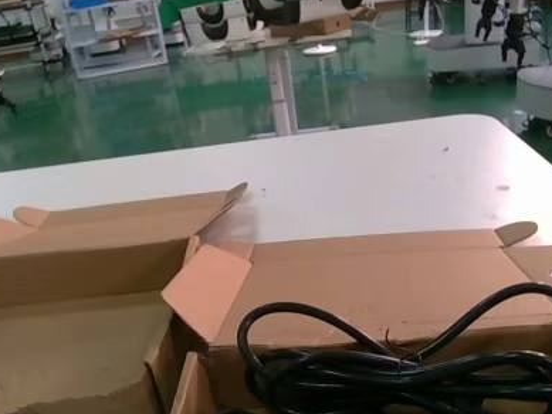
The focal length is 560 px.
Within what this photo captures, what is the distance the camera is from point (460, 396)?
30.3 centimetres

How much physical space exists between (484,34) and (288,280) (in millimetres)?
2887

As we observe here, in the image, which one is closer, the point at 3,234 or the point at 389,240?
the point at 389,240

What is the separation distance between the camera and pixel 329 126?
2.928 m

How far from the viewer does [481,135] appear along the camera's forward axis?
0.768 meters

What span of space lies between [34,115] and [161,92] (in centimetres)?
93.7

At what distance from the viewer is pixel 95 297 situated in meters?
0.529

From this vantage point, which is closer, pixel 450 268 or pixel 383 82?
pixel 450 268

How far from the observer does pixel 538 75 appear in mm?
2428

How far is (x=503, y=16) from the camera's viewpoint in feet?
9.382

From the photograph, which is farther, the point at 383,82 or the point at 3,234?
the point at 383,82

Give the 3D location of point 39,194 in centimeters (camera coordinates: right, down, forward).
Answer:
(-33.7, -1.7, 80.9)

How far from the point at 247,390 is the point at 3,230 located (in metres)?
0.412

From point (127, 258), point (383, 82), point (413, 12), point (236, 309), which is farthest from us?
point (413, 12)

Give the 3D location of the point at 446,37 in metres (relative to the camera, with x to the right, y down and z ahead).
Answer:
(0.985, -0.979, 3.217)

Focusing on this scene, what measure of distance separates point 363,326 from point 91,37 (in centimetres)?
514.6

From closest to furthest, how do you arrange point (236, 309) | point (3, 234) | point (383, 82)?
point (236, 309) → point (3, 234) → point (383, 82)

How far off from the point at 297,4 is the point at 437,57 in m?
1.643

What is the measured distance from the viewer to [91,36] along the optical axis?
501.2 centimetres

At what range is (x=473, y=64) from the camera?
3.098 meters

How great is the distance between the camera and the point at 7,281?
1.738 feet

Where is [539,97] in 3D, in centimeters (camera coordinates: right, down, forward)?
(112.5, -46.9, 233.7)

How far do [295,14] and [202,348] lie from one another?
5.147 ft
